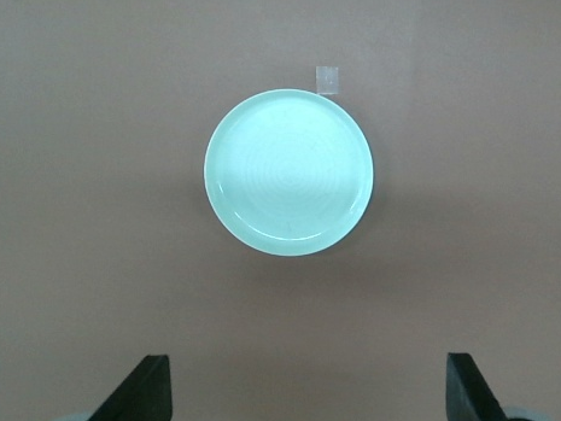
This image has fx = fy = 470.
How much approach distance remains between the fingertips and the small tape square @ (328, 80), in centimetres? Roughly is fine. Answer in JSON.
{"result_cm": 36}
